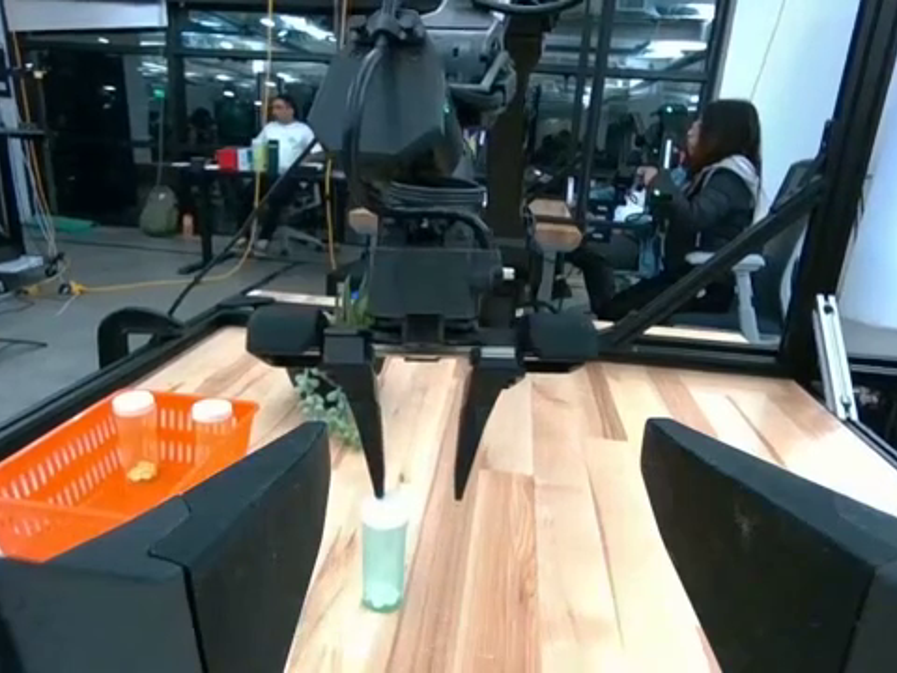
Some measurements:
The gap between the jaw tips and the white cap @ (x=212, y=410) is about 35.3cm.
Looking down the gripper's axis, the fingertips are behind the pale pill bottle @ (x=137, y=419) by 28.0cm.
Before approaching the orange basket @ (x=62, y=479), the arm must first move 25.5cm to the left and 16.1cm down.
Along where the gripper points, the separation between its tips and the orange basket @ (x=62, y=479) is 23.8cm.
Relative to the jaws, the side-to-side position of the pale pill bottle @ (x=137, y=419) is 22.2cm to the left.
